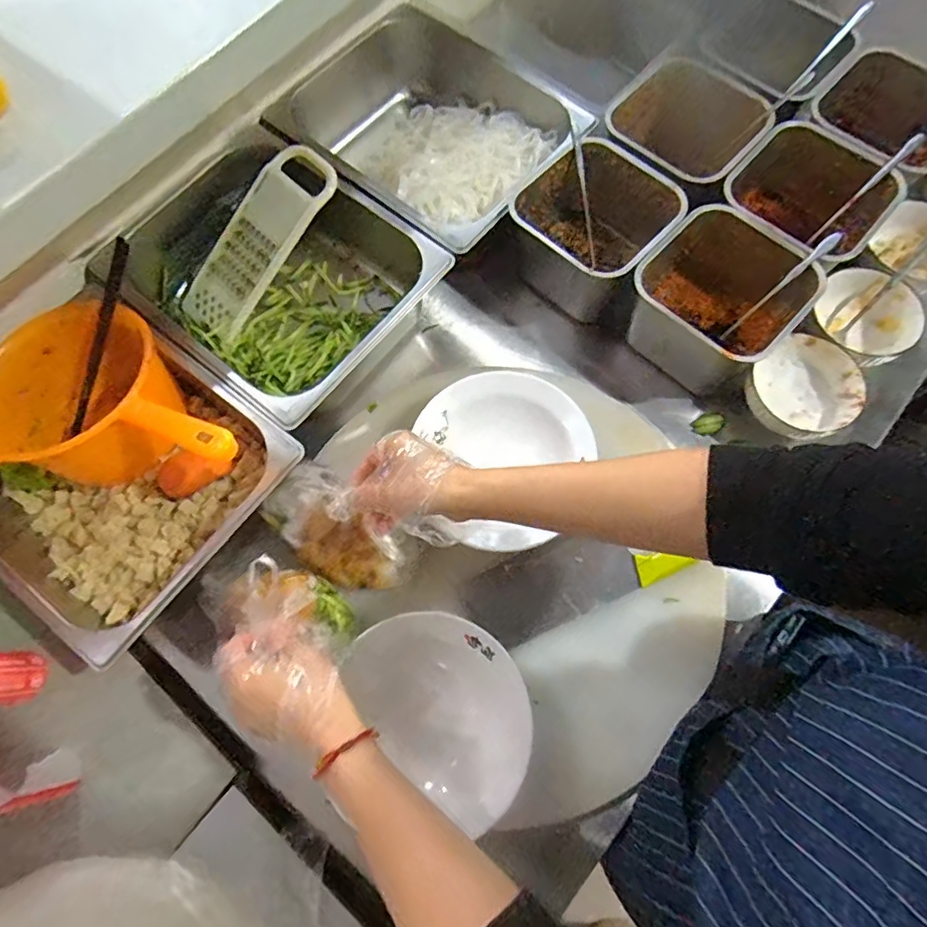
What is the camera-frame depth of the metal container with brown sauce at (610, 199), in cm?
65.6
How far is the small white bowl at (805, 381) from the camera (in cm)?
61.4
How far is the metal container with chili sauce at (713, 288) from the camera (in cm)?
62.5
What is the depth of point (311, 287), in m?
0.607
